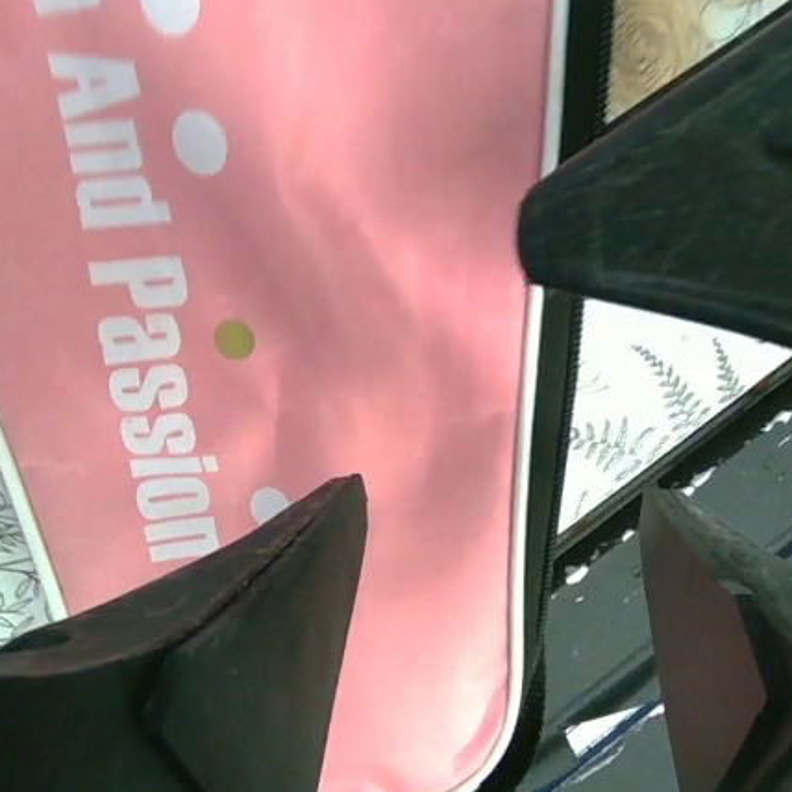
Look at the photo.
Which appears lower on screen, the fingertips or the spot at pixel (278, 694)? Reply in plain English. The spot at pixel (278, 694) is lower in the picture.
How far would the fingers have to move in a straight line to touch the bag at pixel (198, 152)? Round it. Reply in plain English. The gap between the jaw tips and the bag is about 9cm.
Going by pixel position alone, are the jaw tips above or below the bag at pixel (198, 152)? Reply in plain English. In the photo, the jaw tips are below the bag at pixel (198, 152).
